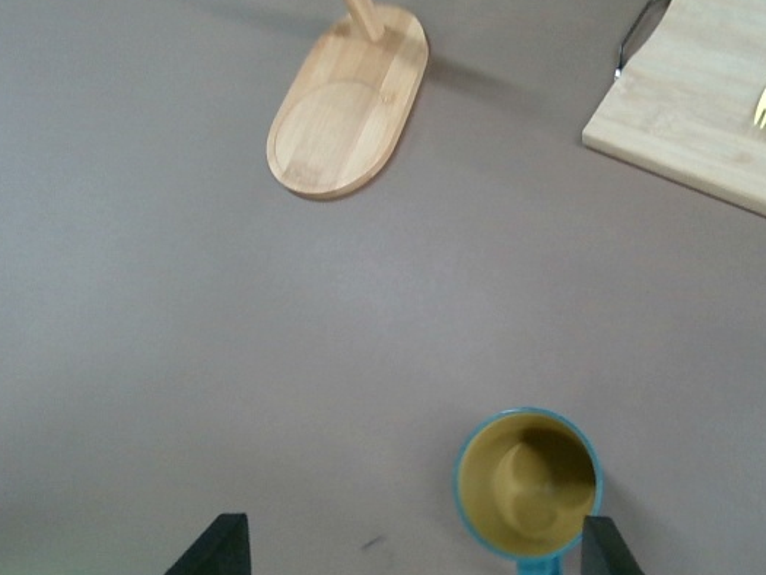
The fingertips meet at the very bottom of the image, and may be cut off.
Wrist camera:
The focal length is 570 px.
Input: How distant is the cup from the gripper fingertips? Give it in meters. Round it.
Output: The cup is located 0.25 m from the end effector's fingertips.
Input: how much to nudge the hand left or right for the bamboo cutting board at (x=674, y=117)
Give it in meters. Round it.
Output: The off-center distance of the bamboo cutting board at (x=674, y=117) from the gripper centerline is 0.19 m to the right.
Input: Give me the range from the camera to the bamboo cutting board at (x=674, y=117). Give it in meters. Round it.
Output: The camera's distance to the bamboo cutting board at (x=674, y=117) comes out to 0.44 m.
Input: Teleop question: on the wrist feed, do I drive up or down to aim at the bamboo cutting board at (x=674, y=117)?
Output: For the jaws to point directly at the bamboo cutting board at (x=674, y=117), the camera frame direction is up.
